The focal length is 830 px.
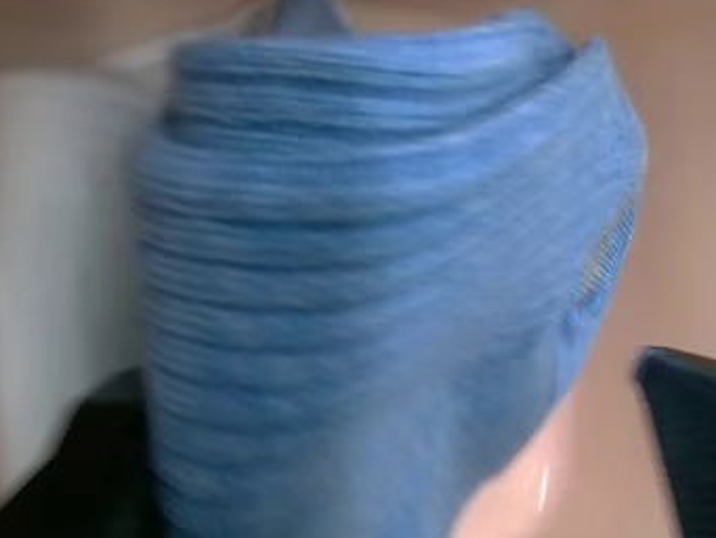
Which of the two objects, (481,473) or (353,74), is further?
(481,473)

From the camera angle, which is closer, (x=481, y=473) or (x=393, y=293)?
(x=393, y=293)

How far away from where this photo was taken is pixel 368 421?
7.0 centimetres

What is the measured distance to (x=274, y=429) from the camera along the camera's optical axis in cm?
6.6

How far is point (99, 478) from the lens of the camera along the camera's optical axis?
0.206 ft

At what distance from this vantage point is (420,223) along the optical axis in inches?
2.73

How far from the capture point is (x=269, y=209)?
0.06 metres

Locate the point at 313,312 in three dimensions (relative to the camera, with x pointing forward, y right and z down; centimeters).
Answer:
(6.6, -0.4, 0.3)

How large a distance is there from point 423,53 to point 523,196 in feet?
0.07

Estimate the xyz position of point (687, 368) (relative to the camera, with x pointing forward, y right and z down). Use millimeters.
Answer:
(93, 38, 11)

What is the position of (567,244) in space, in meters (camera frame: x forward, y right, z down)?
(0.098, 0.025, -0.003)

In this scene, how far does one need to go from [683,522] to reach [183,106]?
0.238 ft

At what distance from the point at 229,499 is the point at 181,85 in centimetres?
3.4

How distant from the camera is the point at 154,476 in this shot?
0.222ft

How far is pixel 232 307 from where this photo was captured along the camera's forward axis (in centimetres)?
6.5

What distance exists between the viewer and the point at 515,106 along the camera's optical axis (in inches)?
3.21

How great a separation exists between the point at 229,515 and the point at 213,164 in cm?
2.9

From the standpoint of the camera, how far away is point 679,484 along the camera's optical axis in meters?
0.10

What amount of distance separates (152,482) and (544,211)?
5.0cm

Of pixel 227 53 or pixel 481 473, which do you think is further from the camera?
pixel 481 473
